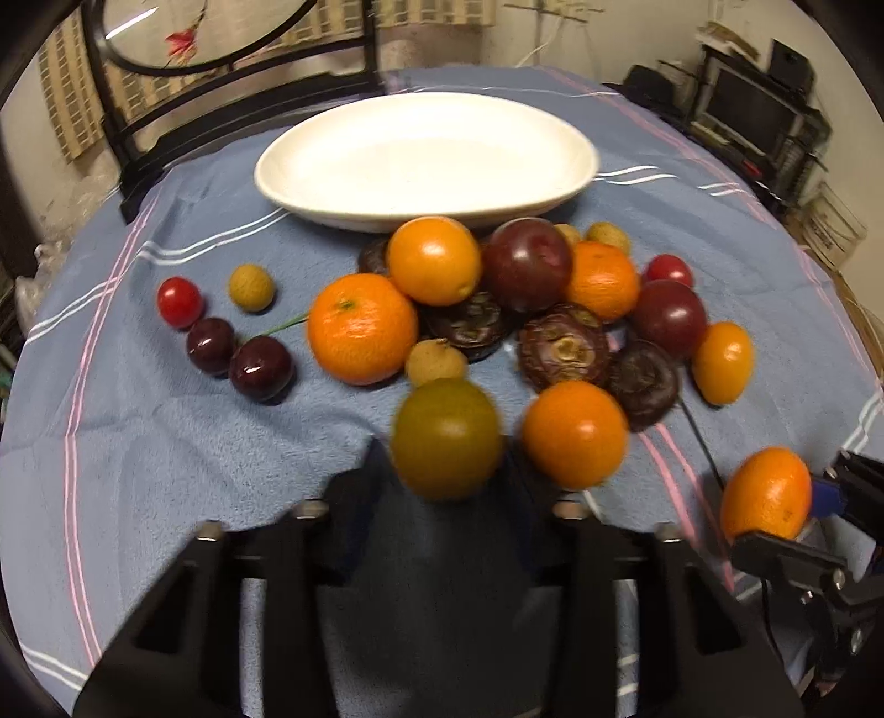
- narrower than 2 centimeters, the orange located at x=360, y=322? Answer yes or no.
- No
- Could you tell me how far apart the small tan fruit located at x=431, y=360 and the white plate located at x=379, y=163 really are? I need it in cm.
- 19.3 centimeters
